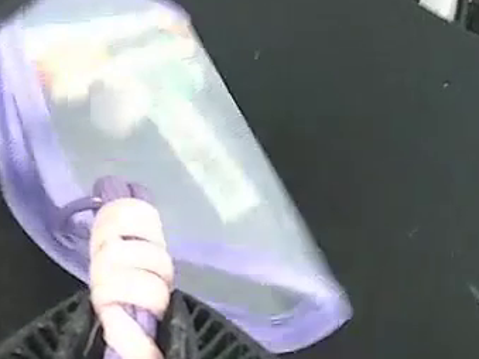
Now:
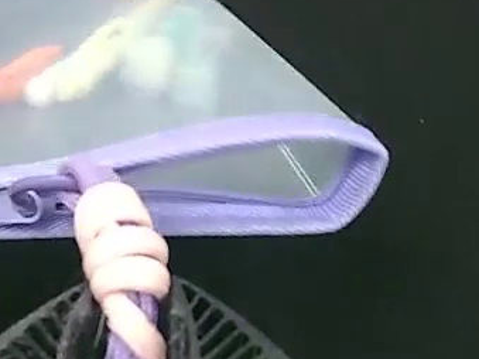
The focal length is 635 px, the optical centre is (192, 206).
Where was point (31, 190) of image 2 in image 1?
moved
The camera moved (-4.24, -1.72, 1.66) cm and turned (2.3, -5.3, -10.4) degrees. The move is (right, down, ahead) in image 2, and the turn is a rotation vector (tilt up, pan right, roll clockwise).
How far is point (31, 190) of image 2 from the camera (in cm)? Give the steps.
Same point in image 1: it moved, so can't triangulate
Estimated depth ≈ 17.9 cm
